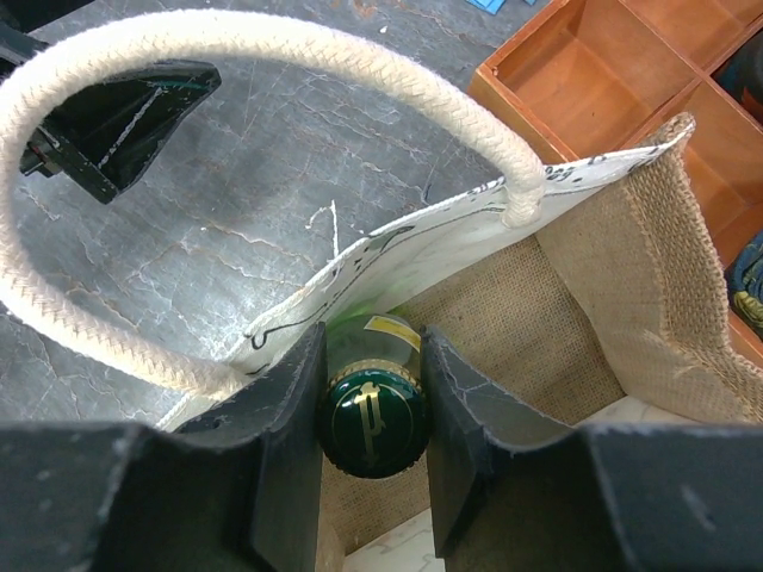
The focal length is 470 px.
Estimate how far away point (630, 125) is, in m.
0.29
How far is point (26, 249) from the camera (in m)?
0.30
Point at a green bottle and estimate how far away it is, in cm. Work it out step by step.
Location: (372, 410)
Endpoints: (323, 396), (423, 396)
Size in pixels = 423 − 323 = 100 px
True size ≈ 2.4 cm
Depth = focal length × true size ÷ size in pixels = 470 × 2.4 ÷ 100 = 11.3 cm
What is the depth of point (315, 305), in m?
0.15
